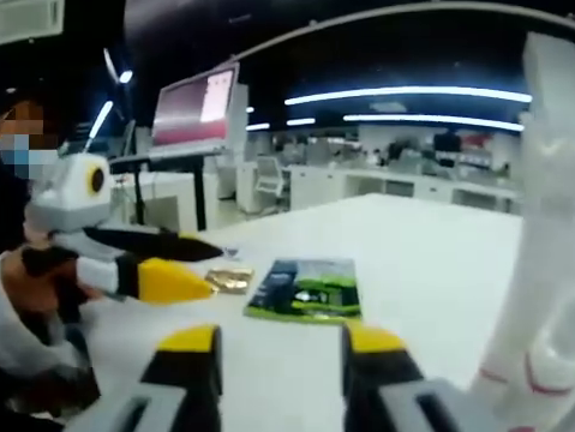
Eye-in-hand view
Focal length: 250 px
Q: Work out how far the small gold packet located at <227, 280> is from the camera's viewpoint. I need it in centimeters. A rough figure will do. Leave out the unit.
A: 31
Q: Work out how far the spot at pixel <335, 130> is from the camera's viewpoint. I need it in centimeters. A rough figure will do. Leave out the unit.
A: 483
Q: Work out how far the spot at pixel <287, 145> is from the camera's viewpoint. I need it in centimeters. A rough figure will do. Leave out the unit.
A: 494
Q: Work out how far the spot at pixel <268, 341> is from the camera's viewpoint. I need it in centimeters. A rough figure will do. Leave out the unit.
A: 20
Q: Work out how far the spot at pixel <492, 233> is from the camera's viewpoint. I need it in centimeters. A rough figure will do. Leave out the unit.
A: 49
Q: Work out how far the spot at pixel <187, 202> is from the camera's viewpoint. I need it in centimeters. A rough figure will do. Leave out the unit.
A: 195
